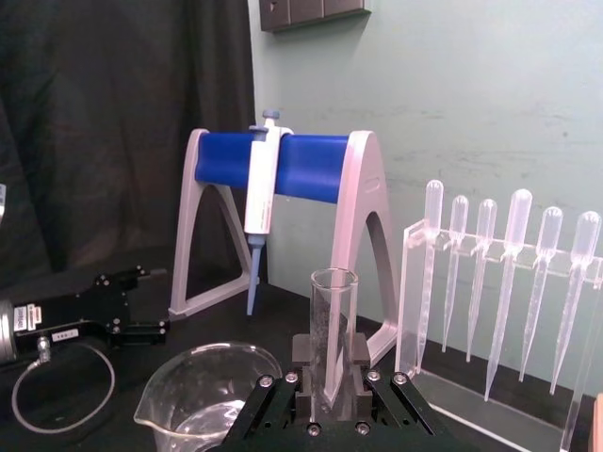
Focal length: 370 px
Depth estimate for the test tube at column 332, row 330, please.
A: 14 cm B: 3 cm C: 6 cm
A
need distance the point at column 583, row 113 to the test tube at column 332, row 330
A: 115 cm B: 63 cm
B
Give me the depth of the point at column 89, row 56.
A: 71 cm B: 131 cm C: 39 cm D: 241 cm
A
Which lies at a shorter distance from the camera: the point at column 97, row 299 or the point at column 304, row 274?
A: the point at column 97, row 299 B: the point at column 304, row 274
A
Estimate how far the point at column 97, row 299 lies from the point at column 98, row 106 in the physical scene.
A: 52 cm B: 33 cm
A
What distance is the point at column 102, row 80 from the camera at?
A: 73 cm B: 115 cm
A
